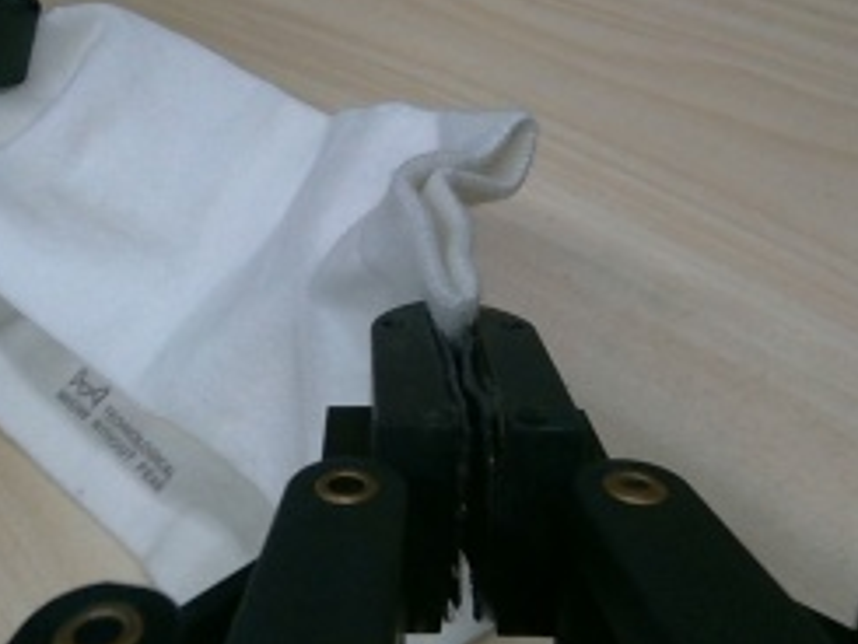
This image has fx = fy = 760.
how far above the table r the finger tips 0.068 metres
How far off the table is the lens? 0.170 metres
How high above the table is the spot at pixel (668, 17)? 0.000 metres
